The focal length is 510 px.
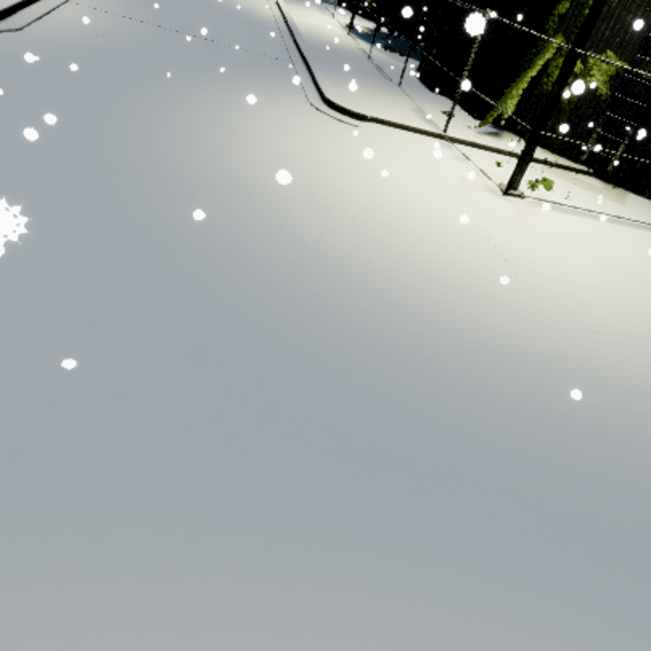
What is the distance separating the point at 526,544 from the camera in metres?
4.17

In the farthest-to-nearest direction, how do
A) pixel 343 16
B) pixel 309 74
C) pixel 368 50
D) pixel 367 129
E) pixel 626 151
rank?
pixel 343 16, pixel 368 50, pixel 309 74, pixel 626 151, pixel 367 129

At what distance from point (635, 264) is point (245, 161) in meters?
8.04

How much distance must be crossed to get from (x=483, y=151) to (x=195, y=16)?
476 inches

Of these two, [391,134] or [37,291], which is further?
[391,134]

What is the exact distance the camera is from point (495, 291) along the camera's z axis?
7812 mm

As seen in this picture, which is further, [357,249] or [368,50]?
[368,50]

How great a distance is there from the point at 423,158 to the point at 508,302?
6.00 m

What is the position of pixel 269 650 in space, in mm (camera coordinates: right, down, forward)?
(-338, 2010, 3170)

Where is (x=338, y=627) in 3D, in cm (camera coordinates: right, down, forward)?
(9, 200, 335)

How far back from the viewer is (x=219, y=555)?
3.59 m

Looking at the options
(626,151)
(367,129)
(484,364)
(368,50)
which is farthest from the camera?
(368,50)

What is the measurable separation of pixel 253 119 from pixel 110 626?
10.5 m

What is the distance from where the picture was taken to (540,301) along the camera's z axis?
312 inches

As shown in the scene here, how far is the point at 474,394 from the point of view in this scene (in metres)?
5.65

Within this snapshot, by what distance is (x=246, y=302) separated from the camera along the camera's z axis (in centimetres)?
603

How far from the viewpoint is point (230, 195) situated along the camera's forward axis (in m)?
8.23

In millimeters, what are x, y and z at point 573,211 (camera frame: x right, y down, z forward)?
(5957, -2730, 11918)

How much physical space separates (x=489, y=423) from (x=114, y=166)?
6509mm

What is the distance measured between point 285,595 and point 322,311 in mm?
3450

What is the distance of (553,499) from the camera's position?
4.66 m

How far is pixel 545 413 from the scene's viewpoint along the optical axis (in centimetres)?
566
